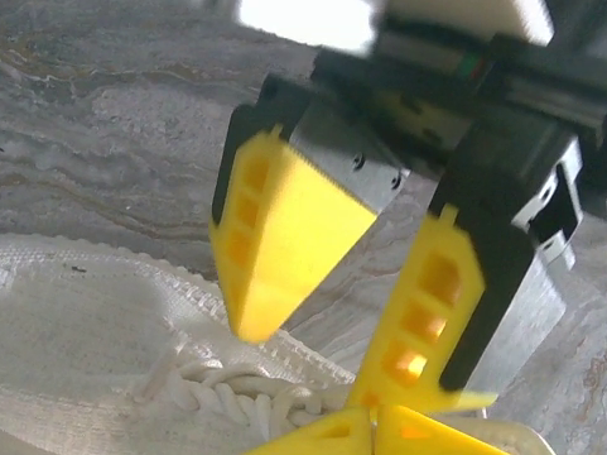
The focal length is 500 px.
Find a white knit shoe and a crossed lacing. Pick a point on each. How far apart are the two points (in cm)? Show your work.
White knit shoe: pixel (105, 379), depth ~ 16.8 cm
Crossed lacing: pixel (268, 405), depth ~ 16.8 cm
Offset in the image plane ~ 5.6 cm
Depth offset = 16.8 - 16.8 = 0.0 cm
Straight-line distance = sqrt(offset in the image plane**2 + depth offset**2) = sqrt(5.6**2 + 0.0**2) = 5.6 cm
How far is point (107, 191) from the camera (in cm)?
24.5
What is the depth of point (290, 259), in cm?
15.3
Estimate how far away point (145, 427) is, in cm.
16.6
